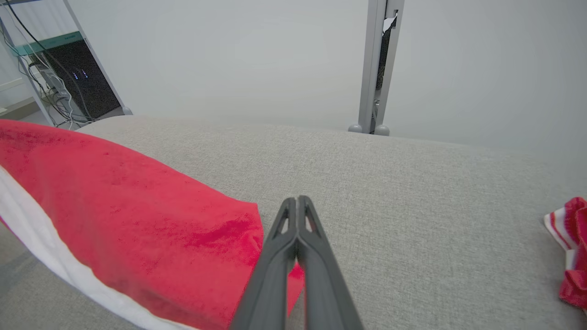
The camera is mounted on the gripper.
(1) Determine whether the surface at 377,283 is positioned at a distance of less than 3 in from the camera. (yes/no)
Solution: no
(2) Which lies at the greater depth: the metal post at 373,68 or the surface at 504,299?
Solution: the metal post at 373,68
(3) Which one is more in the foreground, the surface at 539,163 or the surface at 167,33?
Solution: the surface at 539,163
